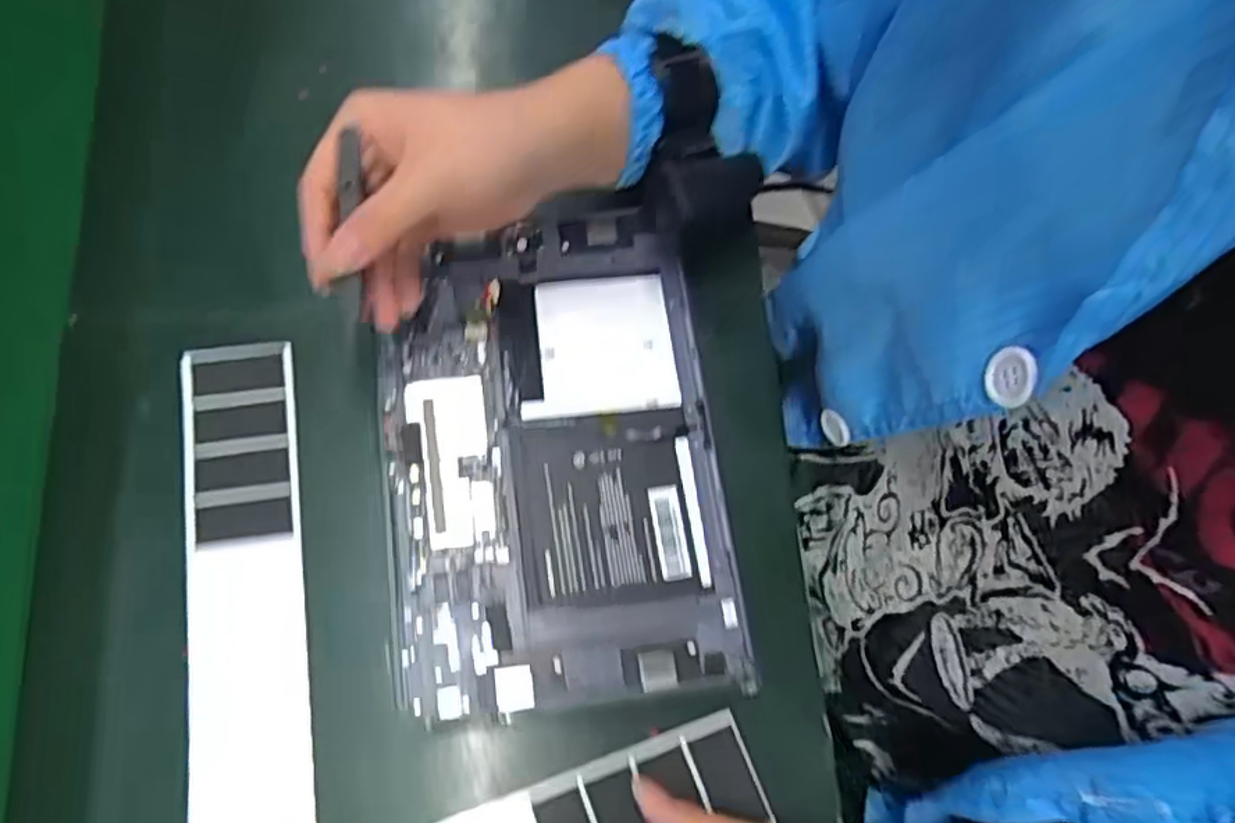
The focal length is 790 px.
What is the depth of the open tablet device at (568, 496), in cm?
39.9
